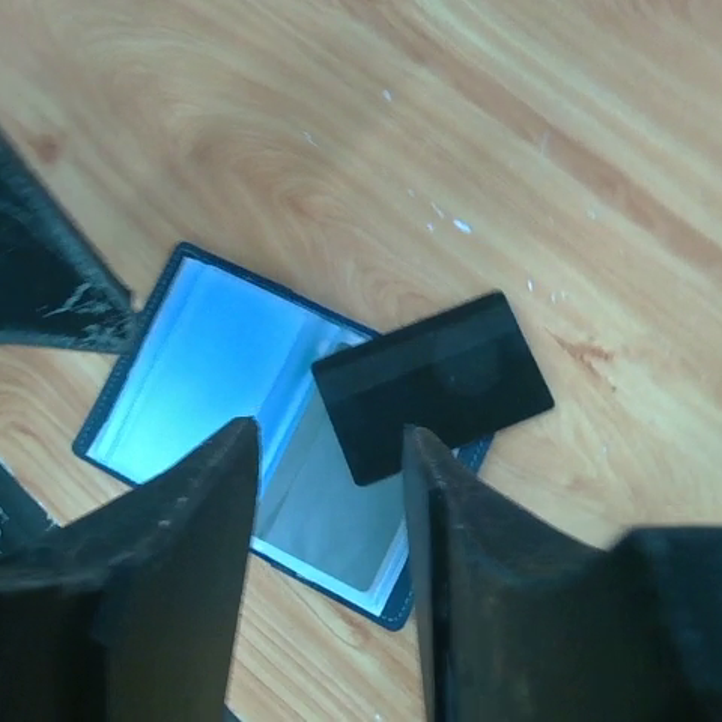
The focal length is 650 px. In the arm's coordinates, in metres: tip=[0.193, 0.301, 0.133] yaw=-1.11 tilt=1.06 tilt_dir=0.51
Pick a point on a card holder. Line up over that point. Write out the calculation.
Card holder: at (235, 334)
Spot straight below the gripper: (368, 451)
Gap right in the picture ≈ -0.055 m
Gap up in the picture ≈ 0.049 m
Picture right, in the arm's axes = (cos(yaw), sin(yaw)) = (cos(-1.11), sin(-1.11)) = (0.445, -0.896)
Picture up, in the arm's axes = (-sin(yaw), cos(yaw)) = (0.896, 0.445)
Move = gap right × picture right + gap up × picture up = -0.055 × (0.445, -0.896) + 0.049 × (0.896, 0.445) = (0.019, 0.071) m
New position = tip + move = (0.193, 0.301) + (0.019, 0.071) = (0.212, 0.372) m
Length of the move = √(0.019² + 0.071²) = 0.073 m
Lined up already (within 0.02 m)? 0.073 ≥ 0.02, so no
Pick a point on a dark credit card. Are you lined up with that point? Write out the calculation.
Dark credit card: at (442, 376)
Spot straight below the gripper: (368, 451)
Gap right in the picture ≈ 0.029 m
Gap up in the picture ≈ 0.030 m
Picture right, in the arm's axes = (cos(yaw), sin(yaw)) = (cos(-1.11), sin(-1.11)) = (0.445, -0.896)
Picture up, in the arm's axes = (-sin(yaw), cos(yaw)) = (0.896, 0.445)
Move = gap right × picture right + gap up × picture up = 0.029 × (0.445, -0.896) + 0.030 × (0.896, 0.445) = (0.040, -0.013) m
New position = tip + move = (0.193, 0.301) + (0.040, -0.013) = (0.233, 0.288) m
Length of the move = √(0.040² + (-0.013)²) = 0.042 m
Lined up (within 0.02 m)? 0.042 ≥ 0.02, so no
